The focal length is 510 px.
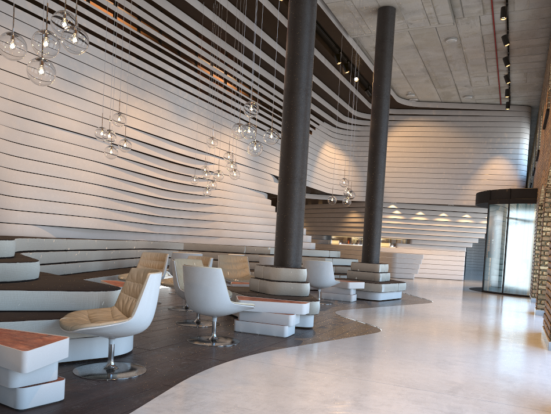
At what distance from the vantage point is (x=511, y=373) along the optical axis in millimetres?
4361

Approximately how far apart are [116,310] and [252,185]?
9159 millimetres

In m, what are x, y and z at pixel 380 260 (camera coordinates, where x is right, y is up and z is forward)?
(3.88, -1.97, 18.78)

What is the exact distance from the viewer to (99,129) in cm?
623

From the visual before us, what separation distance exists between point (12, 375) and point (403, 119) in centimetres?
1731

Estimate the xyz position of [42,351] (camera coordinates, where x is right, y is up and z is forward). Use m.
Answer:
(-1.31, -0.81, 2.80)

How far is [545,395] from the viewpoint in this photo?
3.73 metres

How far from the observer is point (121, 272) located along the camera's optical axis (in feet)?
28.4

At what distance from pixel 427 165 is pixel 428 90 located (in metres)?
2.72

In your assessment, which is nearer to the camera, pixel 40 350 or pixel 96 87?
pixel 40 350

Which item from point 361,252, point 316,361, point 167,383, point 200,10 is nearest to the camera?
point 167,383

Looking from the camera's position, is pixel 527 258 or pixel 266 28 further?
pixel 527 258

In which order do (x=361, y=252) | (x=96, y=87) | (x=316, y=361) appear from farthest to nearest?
1. (x=361, y=252)
2. (x=96, y=87)
3. (x=316, y=361)

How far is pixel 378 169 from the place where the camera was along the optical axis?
10.8 m

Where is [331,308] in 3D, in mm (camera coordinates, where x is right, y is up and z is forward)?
(922, -1669, 8307)

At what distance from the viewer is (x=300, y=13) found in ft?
22.7

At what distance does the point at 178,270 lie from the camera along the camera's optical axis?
6.14m

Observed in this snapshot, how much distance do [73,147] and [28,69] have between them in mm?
4920

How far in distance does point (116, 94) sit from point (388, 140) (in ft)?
39.4

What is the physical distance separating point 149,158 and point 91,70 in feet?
6.59

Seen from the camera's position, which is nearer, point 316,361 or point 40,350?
point 40,350

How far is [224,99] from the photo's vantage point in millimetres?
11834

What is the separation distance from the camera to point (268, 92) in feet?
46.4
